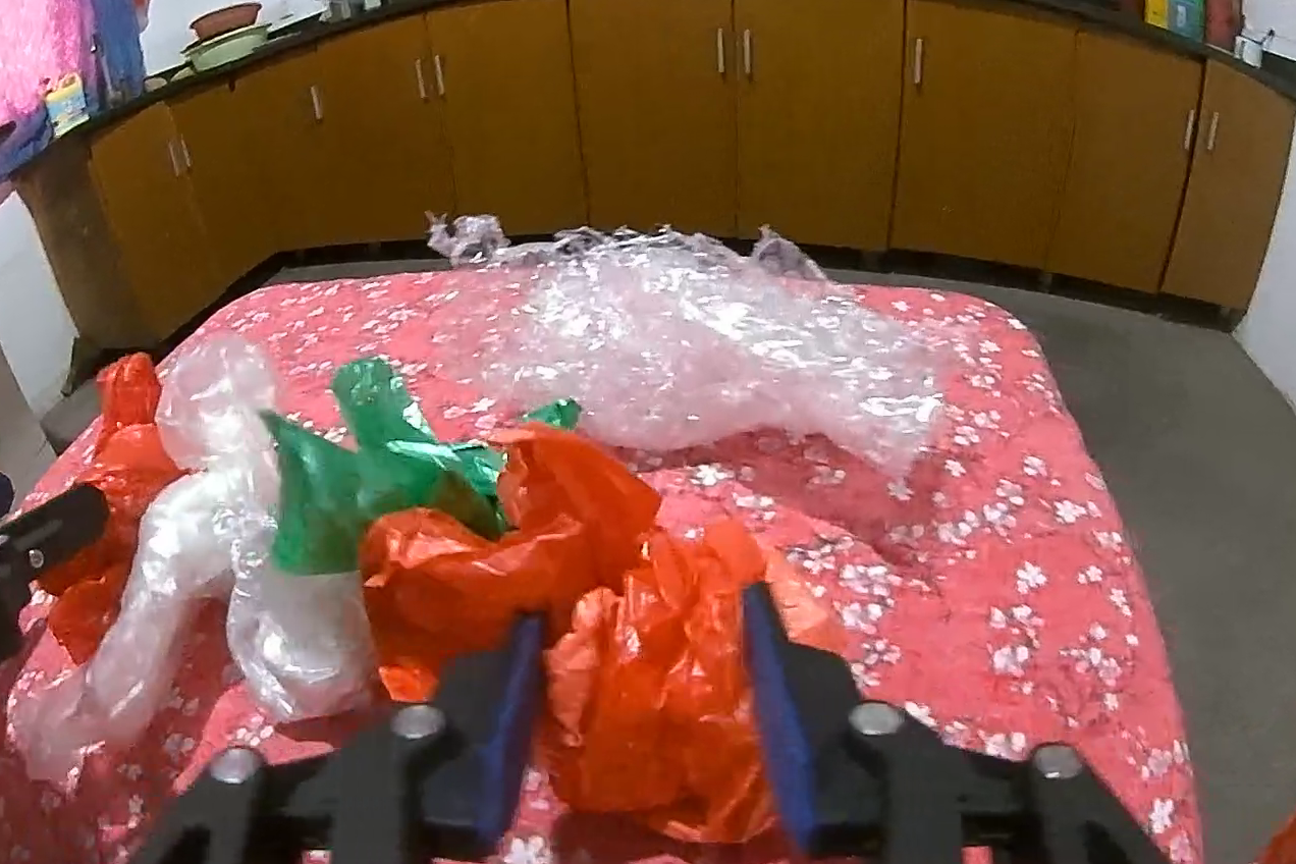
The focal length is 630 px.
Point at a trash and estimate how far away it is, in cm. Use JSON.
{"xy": [677, 339], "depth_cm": 20.1}
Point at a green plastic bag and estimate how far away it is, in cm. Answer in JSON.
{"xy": [331, 496], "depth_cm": 11.9}
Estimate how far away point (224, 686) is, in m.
0.15
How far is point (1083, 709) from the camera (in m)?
0.13
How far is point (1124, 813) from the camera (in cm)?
5.1
